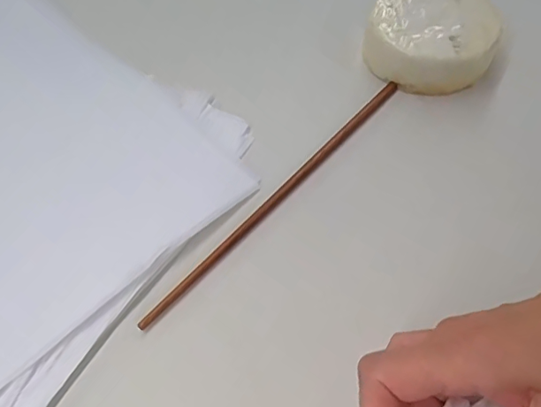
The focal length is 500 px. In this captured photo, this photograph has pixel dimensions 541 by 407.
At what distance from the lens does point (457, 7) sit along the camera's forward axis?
37.8cm

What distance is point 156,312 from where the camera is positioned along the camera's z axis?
0.947ft

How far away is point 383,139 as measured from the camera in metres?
0.440

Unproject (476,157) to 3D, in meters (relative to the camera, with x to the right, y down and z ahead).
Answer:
(0.177, -0.040, 0.434)

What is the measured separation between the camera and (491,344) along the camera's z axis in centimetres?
19.5

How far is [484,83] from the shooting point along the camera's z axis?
38.8 centimetres

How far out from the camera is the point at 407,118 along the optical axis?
0.428 metres

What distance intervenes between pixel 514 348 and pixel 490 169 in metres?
0.273

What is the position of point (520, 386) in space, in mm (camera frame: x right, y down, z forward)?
(93, 68, 187)

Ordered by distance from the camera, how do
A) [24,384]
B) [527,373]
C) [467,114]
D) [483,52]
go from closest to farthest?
[527,373], [24,384], [483,52], [467,114]

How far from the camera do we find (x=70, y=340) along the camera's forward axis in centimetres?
27.8

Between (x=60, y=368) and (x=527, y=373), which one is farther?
(x=60, y=368)

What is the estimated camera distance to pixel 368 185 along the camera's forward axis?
17.61 inches

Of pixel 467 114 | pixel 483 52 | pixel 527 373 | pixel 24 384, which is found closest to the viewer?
pixel 527 373

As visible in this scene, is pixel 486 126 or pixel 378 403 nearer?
pixel 378 403

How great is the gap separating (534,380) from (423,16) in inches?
11.16

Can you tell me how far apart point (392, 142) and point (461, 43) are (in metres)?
0.107

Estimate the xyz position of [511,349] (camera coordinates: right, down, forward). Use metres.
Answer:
(0.092, 0.055, 0.192)

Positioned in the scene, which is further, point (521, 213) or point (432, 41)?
point (521, 213)

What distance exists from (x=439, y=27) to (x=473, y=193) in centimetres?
15.6

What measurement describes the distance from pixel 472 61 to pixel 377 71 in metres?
0.068

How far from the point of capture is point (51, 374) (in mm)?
269
